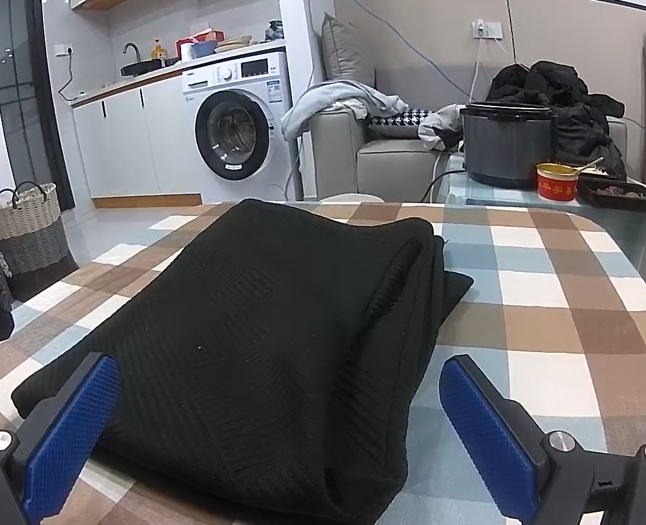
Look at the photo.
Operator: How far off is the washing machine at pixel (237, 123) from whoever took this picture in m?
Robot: 2.17 meters
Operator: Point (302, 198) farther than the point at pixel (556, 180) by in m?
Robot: 1.37 meters
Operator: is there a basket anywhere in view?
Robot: Yes, on the left side.
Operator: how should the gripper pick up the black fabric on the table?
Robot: Pinch a folded edge with both fingers and lift slowly so the folds stay together.
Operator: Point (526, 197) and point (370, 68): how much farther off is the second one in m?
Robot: 1.23 meters
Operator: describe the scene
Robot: A folded black cloth lies on a checkered tablecloth between two blue-padded gripper fingers, with a washing machine, kitchen counter and grey sofa behind.
